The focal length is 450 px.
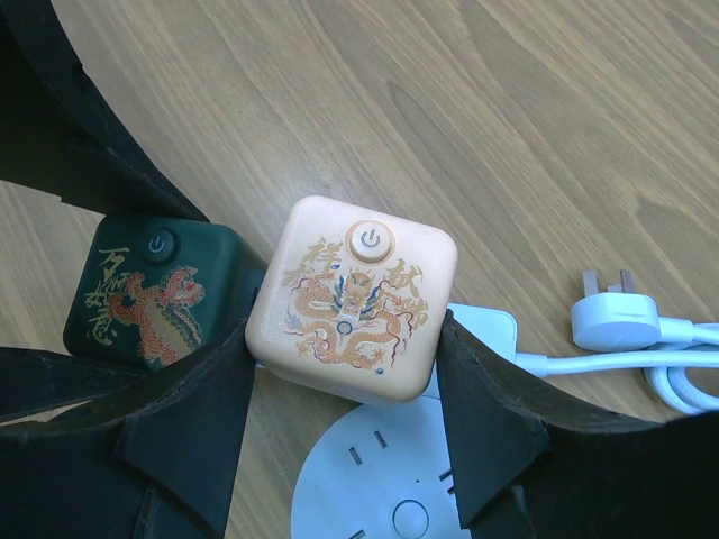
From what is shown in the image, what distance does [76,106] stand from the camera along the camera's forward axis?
0.405 ft

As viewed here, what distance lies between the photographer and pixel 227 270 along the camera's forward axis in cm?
15.8

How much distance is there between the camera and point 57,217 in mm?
261

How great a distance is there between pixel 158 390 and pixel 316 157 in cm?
19.5

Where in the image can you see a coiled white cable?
(673, 372)

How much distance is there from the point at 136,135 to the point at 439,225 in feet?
0.633

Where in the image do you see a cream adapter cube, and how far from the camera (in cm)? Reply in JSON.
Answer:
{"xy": [355, 292], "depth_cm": 13.2}

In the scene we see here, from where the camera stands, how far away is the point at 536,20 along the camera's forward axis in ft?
0.897

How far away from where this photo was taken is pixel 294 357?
0.417ft

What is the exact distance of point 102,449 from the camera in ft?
0.201

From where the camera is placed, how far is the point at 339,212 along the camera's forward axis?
13.9 centimetres

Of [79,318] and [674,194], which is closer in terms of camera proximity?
[79,318]

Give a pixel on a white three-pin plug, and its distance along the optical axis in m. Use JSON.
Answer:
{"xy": [613, 319], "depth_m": 0.198}

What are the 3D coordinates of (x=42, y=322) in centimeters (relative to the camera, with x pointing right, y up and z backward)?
(-17.9, -2.8, -24.6)

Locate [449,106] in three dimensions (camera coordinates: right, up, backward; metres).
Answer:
(0.052, 0.099, -0.263)

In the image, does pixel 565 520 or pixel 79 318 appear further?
pixel 79 318

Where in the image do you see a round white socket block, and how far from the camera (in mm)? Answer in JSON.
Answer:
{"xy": [381, 482], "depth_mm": 188}

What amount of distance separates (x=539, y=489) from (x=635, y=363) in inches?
6.80

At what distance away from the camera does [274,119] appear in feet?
0.879

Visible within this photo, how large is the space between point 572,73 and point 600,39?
30 millimetres

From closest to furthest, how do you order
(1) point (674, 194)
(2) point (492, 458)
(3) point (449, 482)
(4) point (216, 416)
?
(2) point (492, 458), (4) point (216, 416), (3) point (449, 482), (1) point (674, 194)
